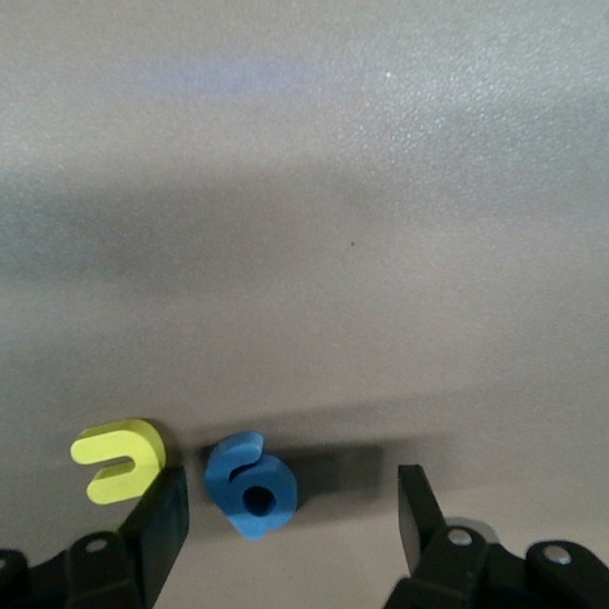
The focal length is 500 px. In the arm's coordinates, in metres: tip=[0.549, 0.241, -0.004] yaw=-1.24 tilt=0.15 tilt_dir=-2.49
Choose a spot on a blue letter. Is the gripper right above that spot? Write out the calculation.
Blue letter: pixel (250, 483)
Where the gripper would land: (292, 483)
Offset right in the picture ≈ -0.013 m
Offset up in the picture ≈ 0.005 m
Picture right, in the arm's axes = (cos(yaw), sin(yaw)) = (cos(-1.24), sin(-1.24)) = (0.325, -0.946)
Picture up, in the arm's axes = (-sin(yaw), cos(yaw)) = (0.946, 0.325)
Move = offset right × picture right + offset up × picture up = -0.013 × (0.325, -0.946) + 0.005 × (0.946, 0.325) = (0.001, 0.014) m
New position = tip + move = (0.549, 0.241) + (0.001, 0.014) = (0.550, 0.255) m
Length of the move = √(0.001² + 0.014²) = 0.014 m
Lined up (within 0.02 m)? 0.014 < 0.02, so yes
